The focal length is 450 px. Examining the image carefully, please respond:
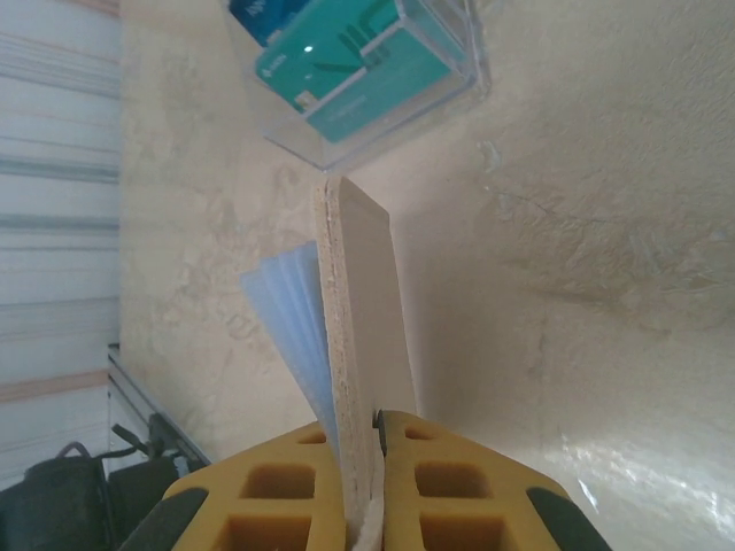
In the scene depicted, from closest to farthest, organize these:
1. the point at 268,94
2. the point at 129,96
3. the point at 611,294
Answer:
1. the point at 611,294
2. the point at 268,94
3. the point at 129,96

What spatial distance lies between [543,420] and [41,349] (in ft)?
2.223

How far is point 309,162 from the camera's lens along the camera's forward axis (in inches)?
9.84

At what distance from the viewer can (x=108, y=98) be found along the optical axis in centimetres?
61.6

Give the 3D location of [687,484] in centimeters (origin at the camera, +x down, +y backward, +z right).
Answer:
(6.5, -13.8, 9.9)

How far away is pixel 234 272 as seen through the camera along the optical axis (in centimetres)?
35.5

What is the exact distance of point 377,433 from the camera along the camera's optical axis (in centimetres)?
8.2

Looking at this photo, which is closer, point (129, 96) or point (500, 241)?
point (500, 241)

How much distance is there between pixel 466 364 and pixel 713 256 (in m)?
0.098

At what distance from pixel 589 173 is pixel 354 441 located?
0.429 ft

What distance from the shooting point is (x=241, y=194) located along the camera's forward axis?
34.2cm

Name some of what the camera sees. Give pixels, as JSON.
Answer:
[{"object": "cover", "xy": [355, 344]}]

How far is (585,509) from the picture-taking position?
0.528 ft

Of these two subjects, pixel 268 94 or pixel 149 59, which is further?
pixel 149 59

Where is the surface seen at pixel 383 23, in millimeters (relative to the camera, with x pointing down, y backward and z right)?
(-98, -177, 7)

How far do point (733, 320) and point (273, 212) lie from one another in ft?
0.829

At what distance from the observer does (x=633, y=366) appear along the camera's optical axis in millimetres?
148

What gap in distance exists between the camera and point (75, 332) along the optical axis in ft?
2.091
